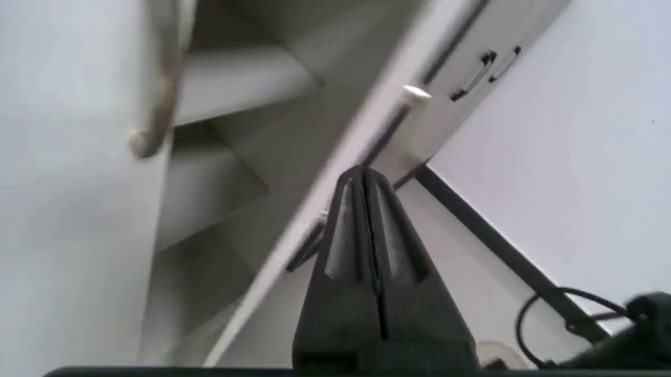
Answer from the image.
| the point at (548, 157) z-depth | 107.2 cm |
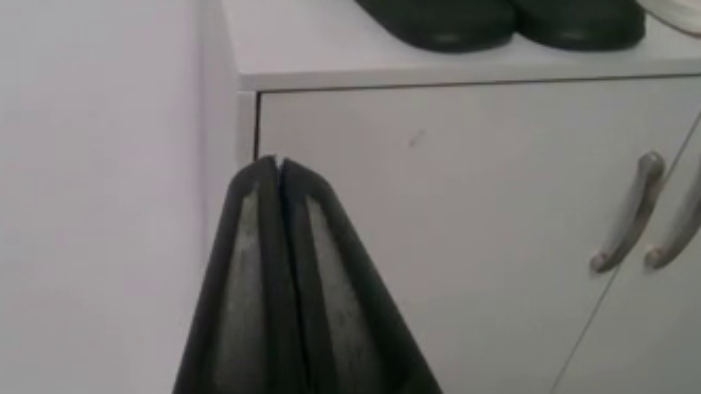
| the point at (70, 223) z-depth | 63.0 cm |
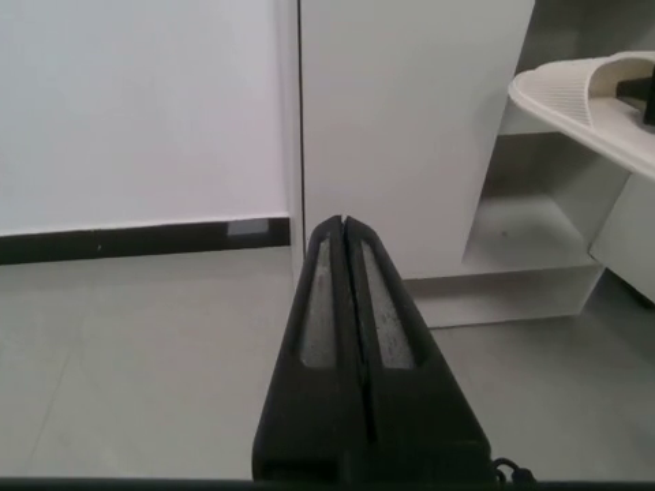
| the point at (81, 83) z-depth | 63.0 cm |
